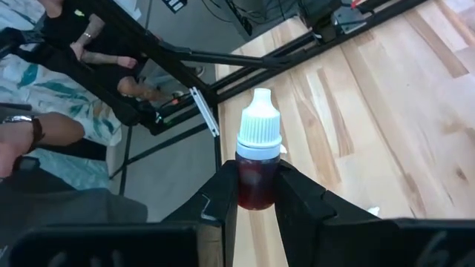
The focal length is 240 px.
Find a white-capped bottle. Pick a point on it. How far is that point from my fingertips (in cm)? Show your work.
Where the fingertips would meet: at (259, 172), depth ~ 10.9 cm
White-capped bottle: at (260, 138), depth ~ 8.9 cm
Ahead = object depth - fingertip depth = 8.9 - 10.9 = -2.0 cm
Right of the fingertips ~ -0.2 cm
Down from the fingertips ~ -1.6 cm
Straight-line distance = sqrt(ahead**2 + right**2 + down**2) = sqrt((-2.0)**2 + (-0.2)**2 + (-1.6)**2) = 2.6 cm
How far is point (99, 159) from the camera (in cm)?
252.2
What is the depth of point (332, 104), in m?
0.542
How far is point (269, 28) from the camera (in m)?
1.776
